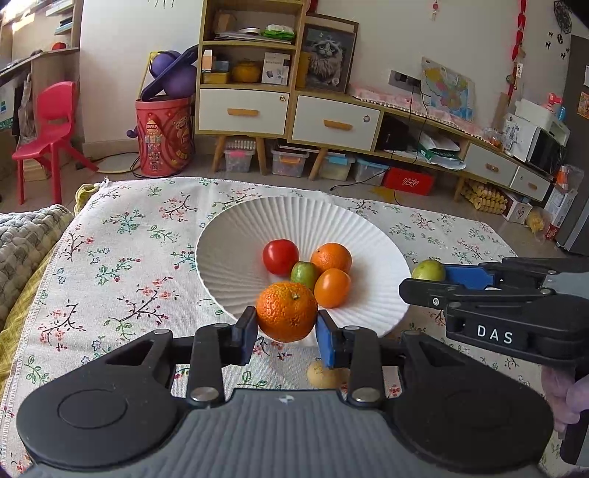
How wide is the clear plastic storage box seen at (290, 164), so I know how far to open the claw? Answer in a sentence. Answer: The breadth of the clear plastic storage box seen at (290, 164) is about 6 inches.
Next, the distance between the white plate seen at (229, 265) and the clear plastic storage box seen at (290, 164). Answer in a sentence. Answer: The 3D distance between the white plate seen at (229, 265) and the clear plastic storage box seen at (290, 164) comes to 41 inches.
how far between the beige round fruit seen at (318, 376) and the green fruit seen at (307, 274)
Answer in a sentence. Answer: Going straight from the beige round fruit seen at (318, 376) to the green fruit seen at (307, 274) covers 4 inches.
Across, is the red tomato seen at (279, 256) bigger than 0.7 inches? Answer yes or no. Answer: yes
